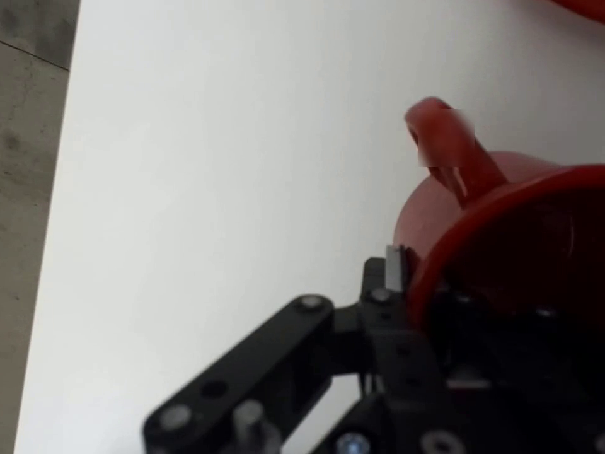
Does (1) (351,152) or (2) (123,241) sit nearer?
(1) (351,152)

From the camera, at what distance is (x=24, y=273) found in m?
1.74

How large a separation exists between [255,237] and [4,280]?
1848mm

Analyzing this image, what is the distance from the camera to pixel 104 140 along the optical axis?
278 mm

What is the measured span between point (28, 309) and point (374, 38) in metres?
1.97

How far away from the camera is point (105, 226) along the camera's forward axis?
30.5 centimetres

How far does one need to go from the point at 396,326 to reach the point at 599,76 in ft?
0.62

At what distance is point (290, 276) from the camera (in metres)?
0.30

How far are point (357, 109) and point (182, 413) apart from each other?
0.638ft

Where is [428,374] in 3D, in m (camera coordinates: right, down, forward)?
(0.025, 0.029, 0.089)

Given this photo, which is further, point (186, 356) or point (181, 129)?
point (186, 356)

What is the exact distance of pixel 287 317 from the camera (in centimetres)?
12.1

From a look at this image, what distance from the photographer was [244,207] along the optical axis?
0.927 feet

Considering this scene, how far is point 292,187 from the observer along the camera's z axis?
0.27 metres

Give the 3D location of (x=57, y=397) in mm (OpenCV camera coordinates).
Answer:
(-201, 140, 384)

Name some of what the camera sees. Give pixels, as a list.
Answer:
- handle [447,142]

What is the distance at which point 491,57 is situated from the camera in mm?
226

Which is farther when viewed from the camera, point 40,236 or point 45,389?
point 40,236
